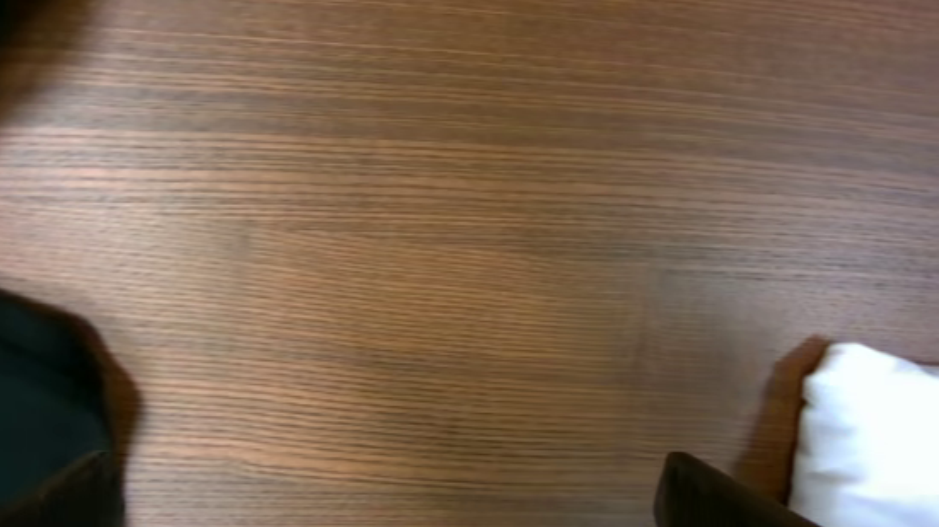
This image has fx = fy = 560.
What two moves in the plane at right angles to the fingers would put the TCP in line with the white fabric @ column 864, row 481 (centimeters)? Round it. 19 right, 10 down
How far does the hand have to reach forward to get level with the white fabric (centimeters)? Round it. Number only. 10
